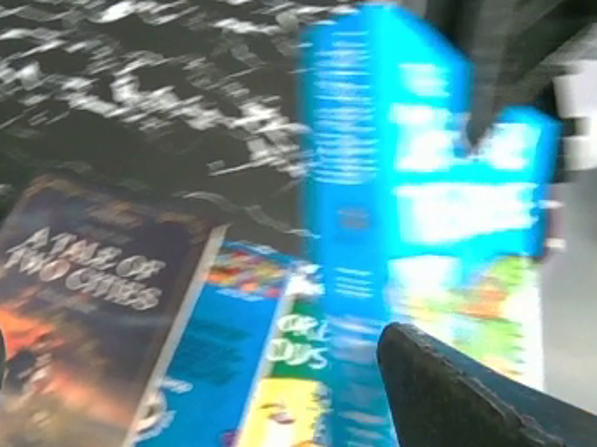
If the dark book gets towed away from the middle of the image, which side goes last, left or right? Right
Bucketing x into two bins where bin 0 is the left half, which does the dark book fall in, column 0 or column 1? Column 0
